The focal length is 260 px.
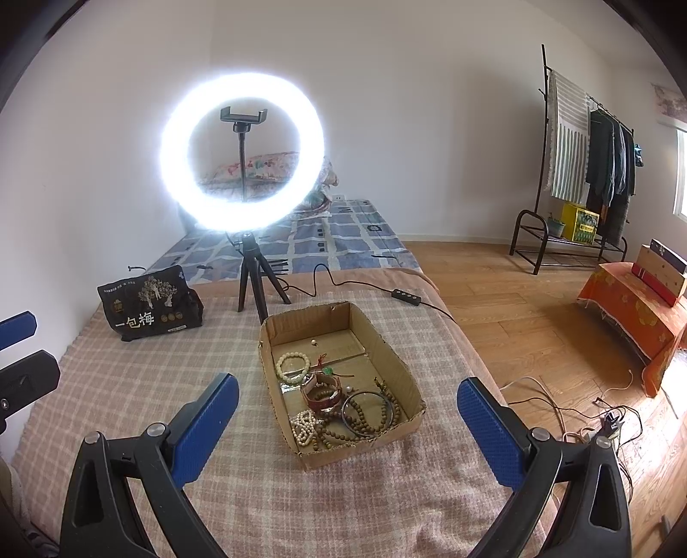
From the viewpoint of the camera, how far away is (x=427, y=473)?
0.867 ft

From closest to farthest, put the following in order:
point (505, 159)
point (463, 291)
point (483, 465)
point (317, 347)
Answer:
point (483, 465)
point (317, 347)
point (463, 291)
point (505, 159)

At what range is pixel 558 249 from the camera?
1.774 m

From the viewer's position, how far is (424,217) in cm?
176.9

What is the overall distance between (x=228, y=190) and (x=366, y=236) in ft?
2.216

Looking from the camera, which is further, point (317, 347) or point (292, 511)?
point (317, 347)

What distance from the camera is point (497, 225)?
5.935ft

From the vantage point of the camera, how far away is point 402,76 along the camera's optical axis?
120.5cm

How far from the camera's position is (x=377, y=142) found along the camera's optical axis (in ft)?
4.820

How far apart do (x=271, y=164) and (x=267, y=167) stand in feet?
0.080

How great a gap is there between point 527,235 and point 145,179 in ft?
8.357

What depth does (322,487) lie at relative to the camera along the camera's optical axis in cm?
25.4

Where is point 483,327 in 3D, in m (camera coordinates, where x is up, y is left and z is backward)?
(-0.125, -0.591, -1.019)

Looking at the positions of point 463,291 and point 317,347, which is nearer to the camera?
point 317,347

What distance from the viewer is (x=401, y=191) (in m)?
1.659

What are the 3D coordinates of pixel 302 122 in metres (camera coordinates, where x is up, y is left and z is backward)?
(0.264, 0.064, -0.328)

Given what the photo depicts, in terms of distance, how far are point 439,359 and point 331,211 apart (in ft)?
3.678

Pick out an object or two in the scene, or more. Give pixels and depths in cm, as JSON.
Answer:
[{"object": "jewelry", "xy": [340, 408], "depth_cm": 34.6}, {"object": "cardboard tray", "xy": [401, 364], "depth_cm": 34.7}]
